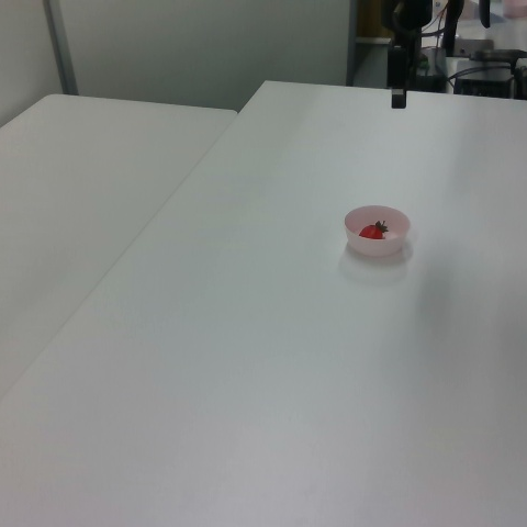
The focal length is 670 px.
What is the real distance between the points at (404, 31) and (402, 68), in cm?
5.4
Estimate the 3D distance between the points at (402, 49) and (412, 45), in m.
0.049
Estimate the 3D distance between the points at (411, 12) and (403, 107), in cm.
13.9
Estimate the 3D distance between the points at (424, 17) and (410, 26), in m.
0.023
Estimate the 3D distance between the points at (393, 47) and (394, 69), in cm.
3.1
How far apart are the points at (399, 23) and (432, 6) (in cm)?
5.3
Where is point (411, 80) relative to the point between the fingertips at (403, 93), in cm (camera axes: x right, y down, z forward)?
2.0, -2.8, 2.7
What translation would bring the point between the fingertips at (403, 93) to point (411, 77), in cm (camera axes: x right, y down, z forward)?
1.9, -3.3, 2.4
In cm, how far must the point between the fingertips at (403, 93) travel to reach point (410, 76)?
4.5
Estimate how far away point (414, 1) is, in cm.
93.8
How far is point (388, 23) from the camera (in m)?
0.973
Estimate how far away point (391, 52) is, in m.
0.959
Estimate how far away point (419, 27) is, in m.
0.963
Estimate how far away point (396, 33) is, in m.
0.971
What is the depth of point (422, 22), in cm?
95.8
